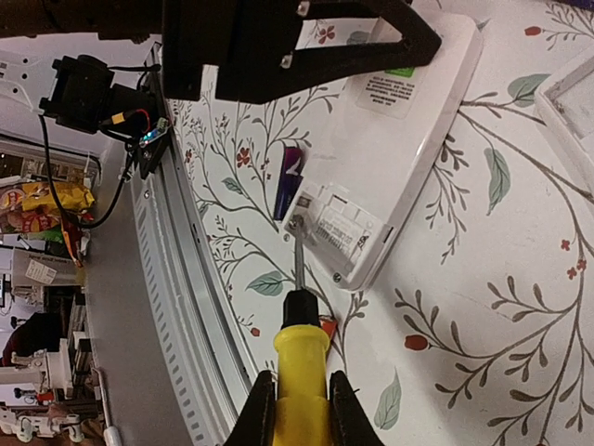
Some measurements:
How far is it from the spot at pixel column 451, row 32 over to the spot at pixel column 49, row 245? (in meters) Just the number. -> 0.850
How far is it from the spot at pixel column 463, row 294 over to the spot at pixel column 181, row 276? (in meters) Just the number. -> 0.226
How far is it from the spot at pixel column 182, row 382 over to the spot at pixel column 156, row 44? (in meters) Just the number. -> 0.551
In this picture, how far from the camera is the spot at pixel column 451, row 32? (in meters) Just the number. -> 0.109
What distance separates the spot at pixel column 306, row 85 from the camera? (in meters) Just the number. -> 0.112
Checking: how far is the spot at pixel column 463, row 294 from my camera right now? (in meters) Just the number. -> 0.111
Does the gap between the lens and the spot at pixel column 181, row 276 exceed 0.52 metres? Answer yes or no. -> No
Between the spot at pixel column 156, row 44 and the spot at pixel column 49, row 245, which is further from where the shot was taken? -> spot at pixel column 49, row 245
